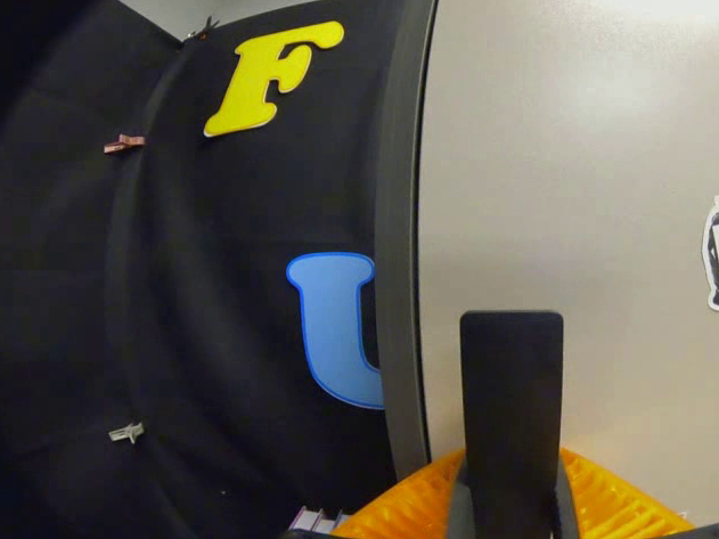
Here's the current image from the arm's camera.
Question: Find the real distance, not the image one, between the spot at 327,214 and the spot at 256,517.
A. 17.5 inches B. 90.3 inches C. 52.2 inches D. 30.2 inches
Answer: D.

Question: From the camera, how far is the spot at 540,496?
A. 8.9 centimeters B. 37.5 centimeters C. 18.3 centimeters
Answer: A.

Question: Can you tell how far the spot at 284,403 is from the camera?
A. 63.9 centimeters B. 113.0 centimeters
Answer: A.

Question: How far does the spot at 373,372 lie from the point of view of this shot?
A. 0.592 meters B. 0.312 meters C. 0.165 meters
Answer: A.

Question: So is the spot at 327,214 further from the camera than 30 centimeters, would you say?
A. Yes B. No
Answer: A.

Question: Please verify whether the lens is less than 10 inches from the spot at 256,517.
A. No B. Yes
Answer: A.

